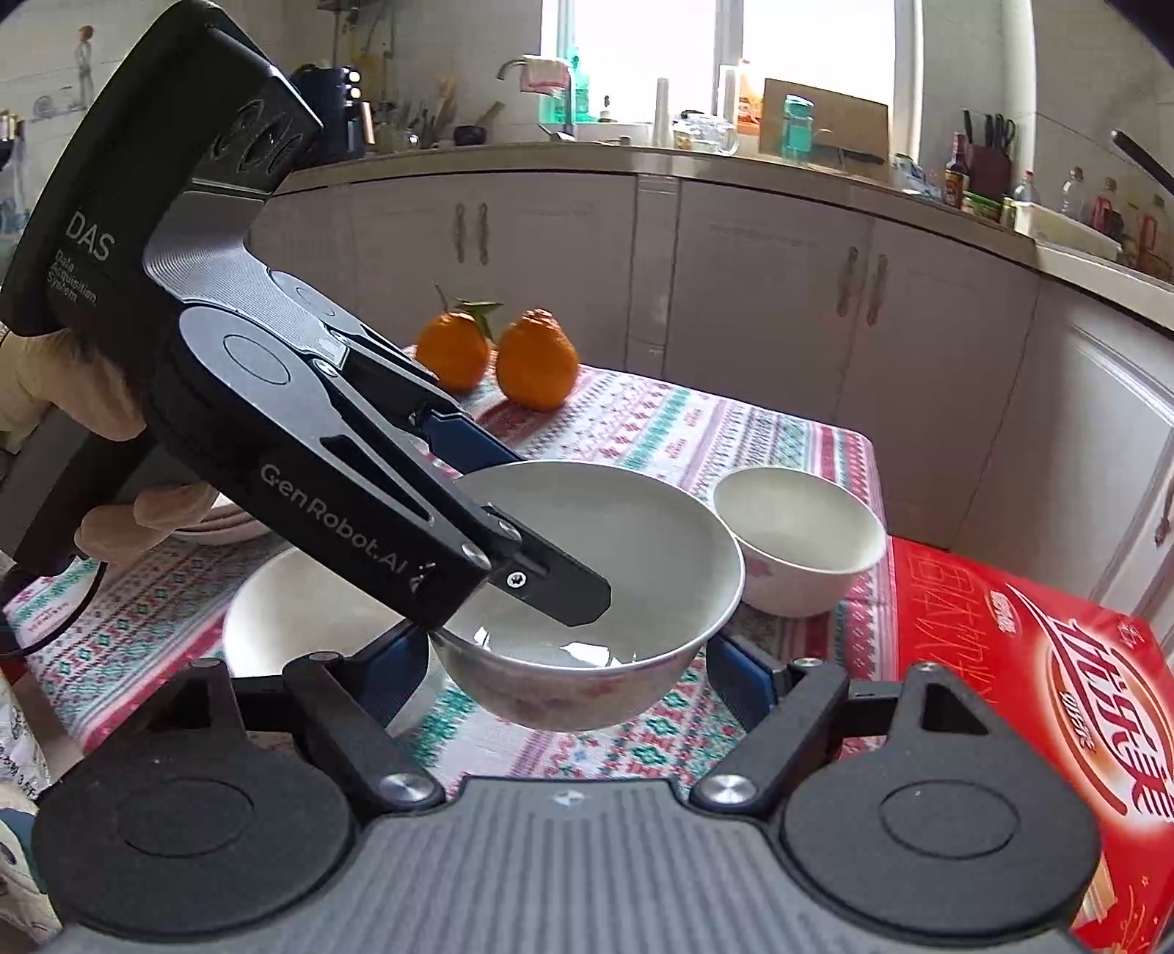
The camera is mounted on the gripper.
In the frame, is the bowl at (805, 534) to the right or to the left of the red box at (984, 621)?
Left.

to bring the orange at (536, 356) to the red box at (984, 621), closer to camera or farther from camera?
Closer.

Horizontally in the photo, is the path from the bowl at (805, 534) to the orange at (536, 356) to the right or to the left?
Left.

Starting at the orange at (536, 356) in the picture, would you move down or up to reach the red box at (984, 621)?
Down.

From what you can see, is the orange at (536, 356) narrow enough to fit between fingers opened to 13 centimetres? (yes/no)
Yes.

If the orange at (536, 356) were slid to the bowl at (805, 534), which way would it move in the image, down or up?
Down.

